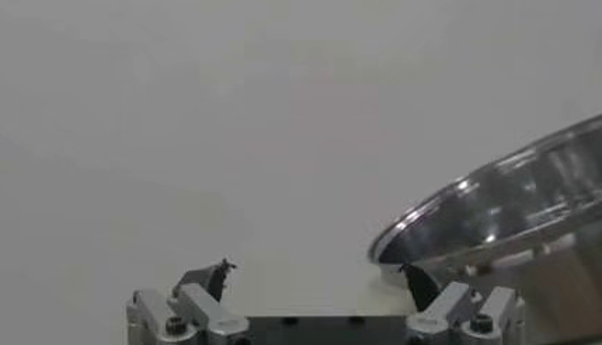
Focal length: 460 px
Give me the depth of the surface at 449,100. Approx. 67.9 centimeters
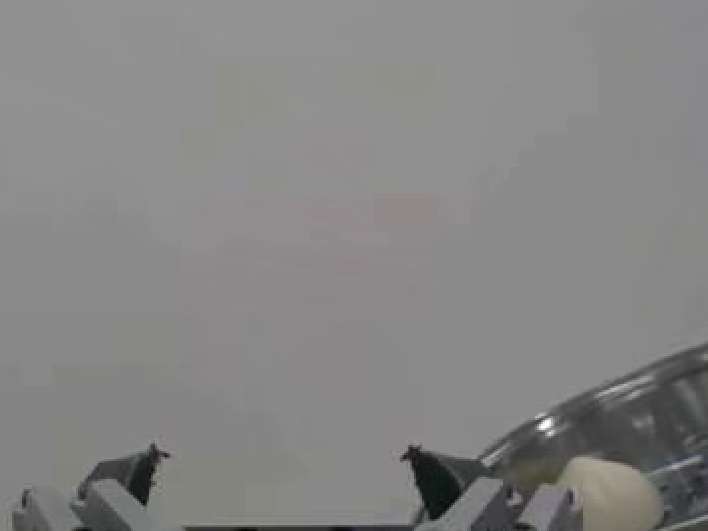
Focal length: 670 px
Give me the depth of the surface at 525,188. Approx. 82.3 centimeters
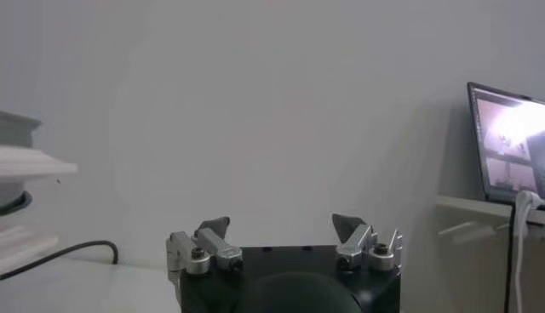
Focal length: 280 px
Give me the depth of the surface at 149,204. Approx. 53.8 centimeters
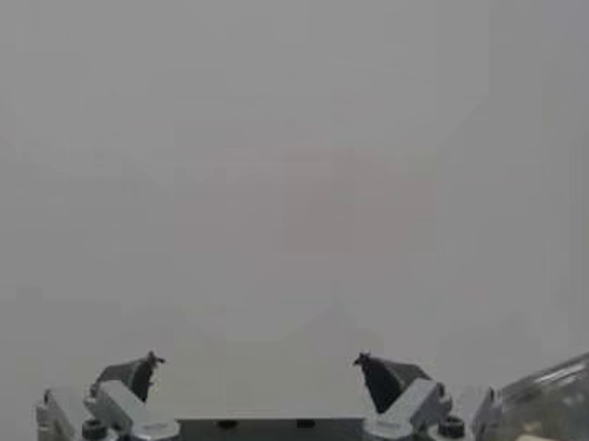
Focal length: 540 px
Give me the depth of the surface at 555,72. Approx. 88.4 centimeters
